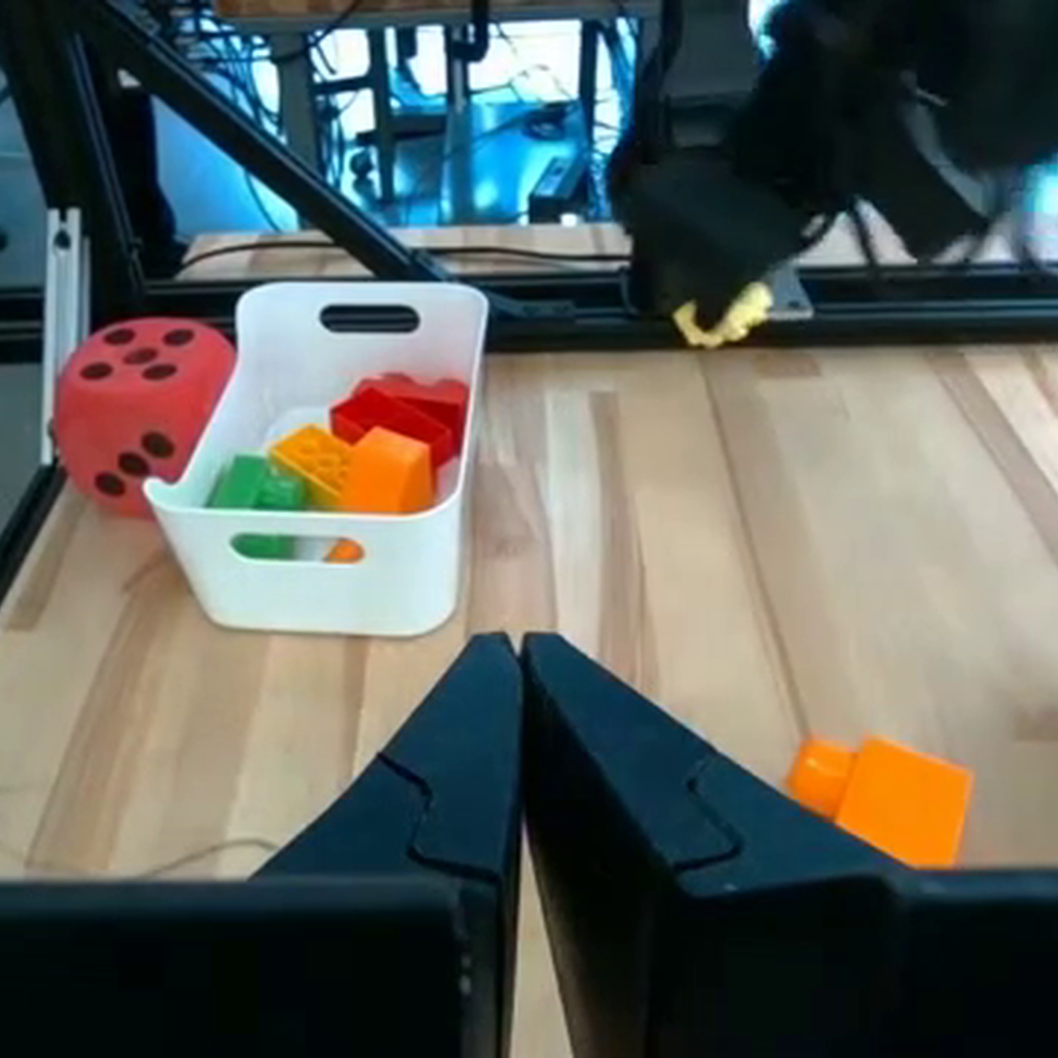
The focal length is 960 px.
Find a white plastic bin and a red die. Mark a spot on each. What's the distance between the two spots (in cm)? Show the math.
White plastic bin: pixel (392, 592), depth ≈ 41.7 cm
Red die: pixel (148, 371), depth ≈ 47.7 cm
Gap across the image ≈ 16.3 cm
Depth gap = 47.7 - 41.7 = 6.0 cm
Distance = √(gap across the image² + depth gap²) = √(16.3² + 6.0²) = 17.4 cm
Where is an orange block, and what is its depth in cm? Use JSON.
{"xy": [889, 792], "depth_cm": 33.6}
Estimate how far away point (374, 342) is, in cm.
55.2
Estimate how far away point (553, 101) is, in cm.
269.1
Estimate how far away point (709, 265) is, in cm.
35.9
